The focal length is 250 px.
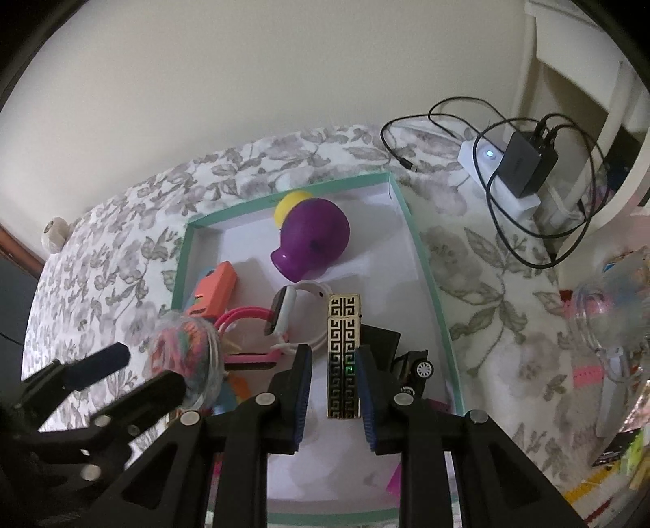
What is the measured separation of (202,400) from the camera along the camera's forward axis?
122 mm

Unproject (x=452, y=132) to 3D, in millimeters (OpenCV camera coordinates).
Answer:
(180, -225, 283)

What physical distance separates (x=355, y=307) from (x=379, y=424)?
0.090 m

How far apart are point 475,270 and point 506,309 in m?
0.047

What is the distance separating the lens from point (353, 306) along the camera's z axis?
0.512 feet

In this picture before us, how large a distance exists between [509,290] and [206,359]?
249 mm

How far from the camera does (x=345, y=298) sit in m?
0.159

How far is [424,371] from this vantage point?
0.145 metres

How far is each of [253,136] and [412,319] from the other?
0.395 meters

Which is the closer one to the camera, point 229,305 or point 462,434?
point 462,434

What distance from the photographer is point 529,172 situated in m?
0.160

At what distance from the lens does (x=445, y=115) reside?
11.60 inches

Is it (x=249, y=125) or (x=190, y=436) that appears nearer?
(x=190, y=436)

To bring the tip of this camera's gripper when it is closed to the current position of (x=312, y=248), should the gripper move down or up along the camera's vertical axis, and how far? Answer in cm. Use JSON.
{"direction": "up", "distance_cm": 6.5}

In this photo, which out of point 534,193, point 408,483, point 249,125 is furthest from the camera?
point 249,125

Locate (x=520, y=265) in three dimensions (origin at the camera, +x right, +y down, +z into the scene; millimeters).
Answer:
(190, -21, 195)

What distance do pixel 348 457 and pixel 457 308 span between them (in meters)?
0.149

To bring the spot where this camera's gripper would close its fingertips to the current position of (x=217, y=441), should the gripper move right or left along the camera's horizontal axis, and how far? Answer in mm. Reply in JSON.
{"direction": "left", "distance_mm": 37}

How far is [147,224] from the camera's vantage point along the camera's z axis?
0.313m

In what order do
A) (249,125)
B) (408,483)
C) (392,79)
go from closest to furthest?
1. (408,483)
2. (392,79)
3. (249,125)

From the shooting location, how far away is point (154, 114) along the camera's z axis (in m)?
0.290

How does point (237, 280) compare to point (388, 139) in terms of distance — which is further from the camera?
point (388, 139)

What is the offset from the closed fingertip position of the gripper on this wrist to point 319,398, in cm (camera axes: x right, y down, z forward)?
(-0.9, 4.9, 4.9)

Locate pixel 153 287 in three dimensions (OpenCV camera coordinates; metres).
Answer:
(-0.220, 0.001, 0.258)

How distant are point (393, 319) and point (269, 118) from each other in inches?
14.69

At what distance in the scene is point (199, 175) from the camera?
1.101ft

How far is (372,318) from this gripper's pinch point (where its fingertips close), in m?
0.077
